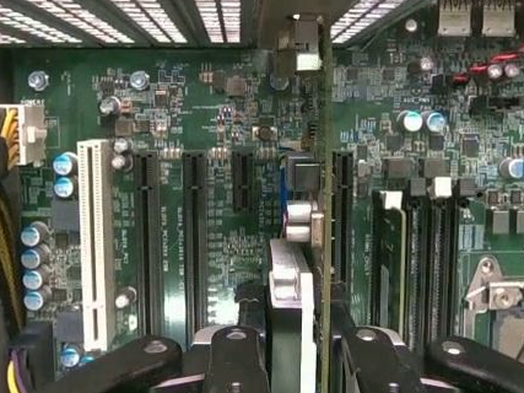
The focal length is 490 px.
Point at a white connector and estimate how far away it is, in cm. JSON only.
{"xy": [95, 186], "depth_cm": 19.1}
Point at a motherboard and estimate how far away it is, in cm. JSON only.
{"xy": [487, 214], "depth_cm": 21.2}
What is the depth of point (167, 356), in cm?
9.7
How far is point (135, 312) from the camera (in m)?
0.21
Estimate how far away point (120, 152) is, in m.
0.20
